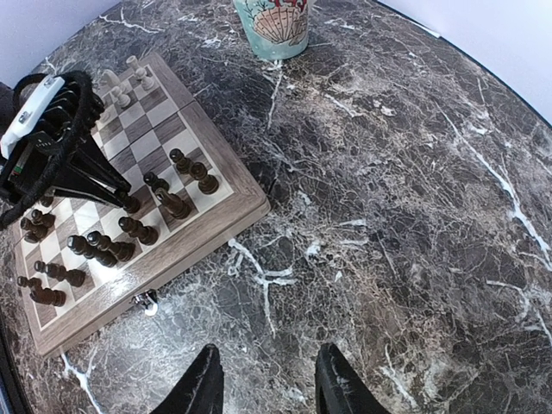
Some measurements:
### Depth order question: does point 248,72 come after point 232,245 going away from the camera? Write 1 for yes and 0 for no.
1

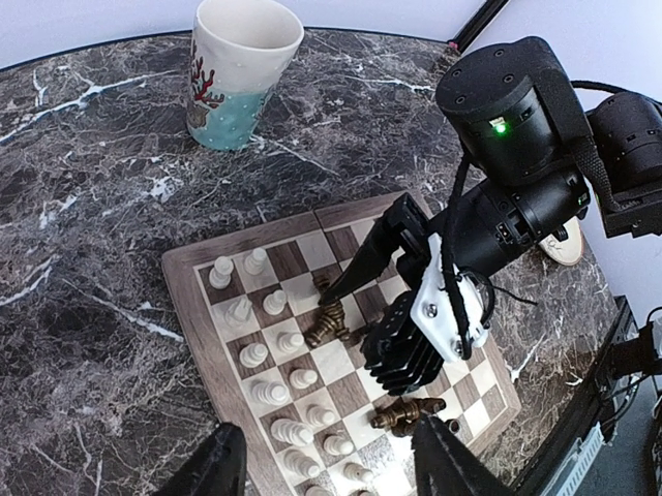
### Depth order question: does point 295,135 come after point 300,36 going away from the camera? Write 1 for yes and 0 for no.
1

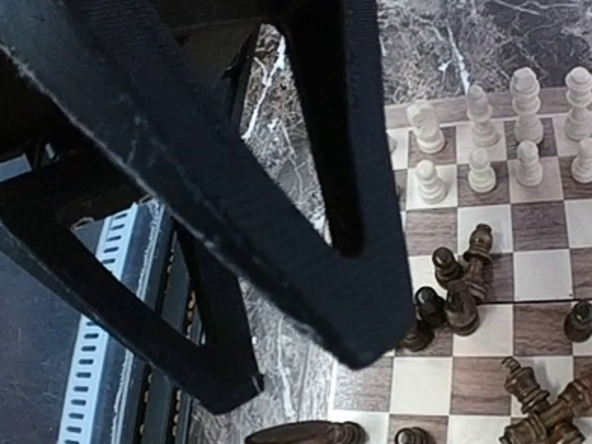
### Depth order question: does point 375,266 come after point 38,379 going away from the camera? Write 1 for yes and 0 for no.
0

